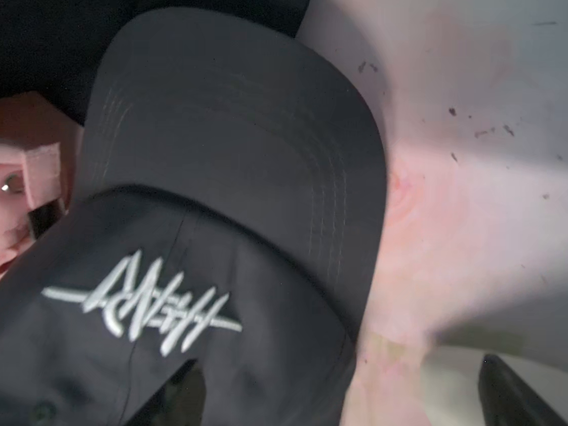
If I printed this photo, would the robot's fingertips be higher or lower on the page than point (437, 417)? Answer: higher
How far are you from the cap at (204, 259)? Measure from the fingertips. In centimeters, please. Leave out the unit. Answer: 7.6
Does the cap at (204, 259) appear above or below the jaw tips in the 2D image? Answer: above
